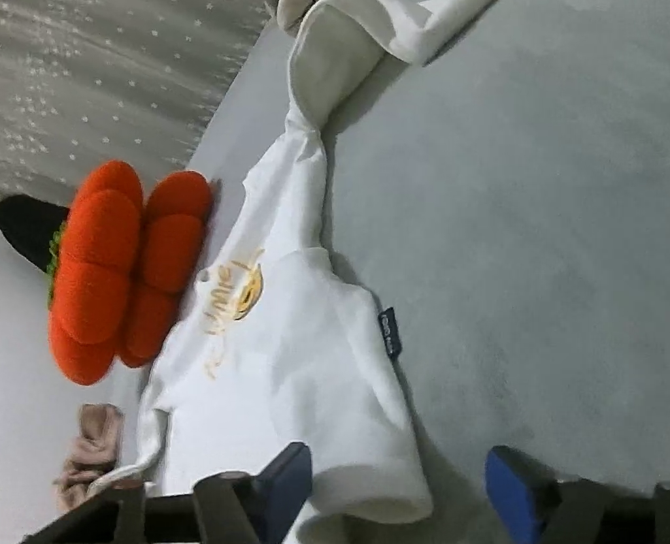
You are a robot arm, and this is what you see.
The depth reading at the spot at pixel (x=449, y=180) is twenty-two centimetres.
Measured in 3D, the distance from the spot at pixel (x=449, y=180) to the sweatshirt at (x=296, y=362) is eleven centimetres.
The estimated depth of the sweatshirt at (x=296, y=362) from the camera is twenty-two centimetres.
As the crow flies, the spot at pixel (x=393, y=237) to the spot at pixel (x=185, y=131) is two hundred fifty-one centimetres.
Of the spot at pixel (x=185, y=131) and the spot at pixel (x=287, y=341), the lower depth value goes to the spot at pixel (x=287, y=341).
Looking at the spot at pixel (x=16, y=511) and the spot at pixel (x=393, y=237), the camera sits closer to the spot at pixel (x=393, y=237).
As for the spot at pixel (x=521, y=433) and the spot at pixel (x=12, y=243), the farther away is the spot at pixel (x=12, y=243).
